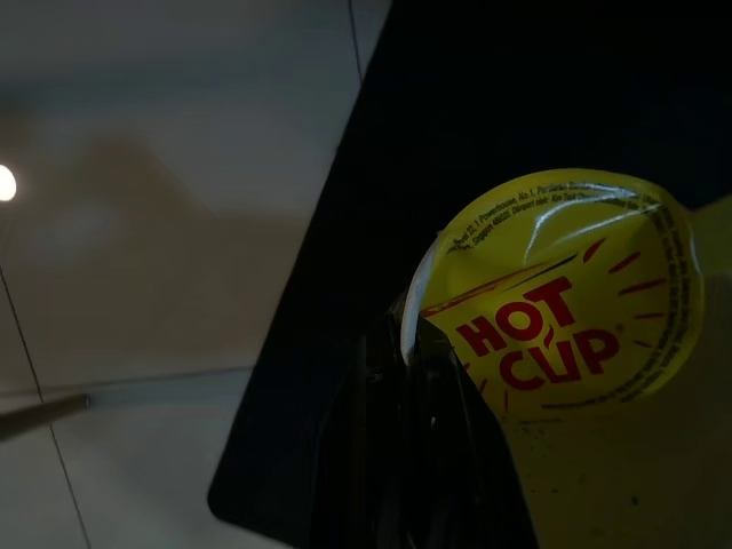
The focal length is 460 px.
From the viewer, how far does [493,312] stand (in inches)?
5.27

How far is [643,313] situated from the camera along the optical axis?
0.428 feet

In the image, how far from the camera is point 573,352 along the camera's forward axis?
13.7cm

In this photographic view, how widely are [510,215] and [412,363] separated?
57mm

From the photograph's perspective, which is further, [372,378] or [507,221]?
[507,221]

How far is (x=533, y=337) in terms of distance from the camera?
0.14 meters

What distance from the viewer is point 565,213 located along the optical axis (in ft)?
0.40

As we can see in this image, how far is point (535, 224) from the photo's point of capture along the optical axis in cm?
12.3

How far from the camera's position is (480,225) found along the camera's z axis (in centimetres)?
12.5

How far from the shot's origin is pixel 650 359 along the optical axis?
0.14 m

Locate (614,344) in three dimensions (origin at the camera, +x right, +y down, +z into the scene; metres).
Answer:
(0.070, 0.019, 0.135)

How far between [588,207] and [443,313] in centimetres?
4.8

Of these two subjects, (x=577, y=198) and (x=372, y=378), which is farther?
(x=577, y=198)

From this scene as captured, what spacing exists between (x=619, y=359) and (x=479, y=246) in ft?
0.18

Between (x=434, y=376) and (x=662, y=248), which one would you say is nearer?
(x=434, y=376)

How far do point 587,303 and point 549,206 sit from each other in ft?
0.10

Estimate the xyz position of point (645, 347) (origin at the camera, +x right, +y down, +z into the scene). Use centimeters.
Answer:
(7.9, 2.0, 13.5)

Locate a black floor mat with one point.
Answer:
[480, 103]
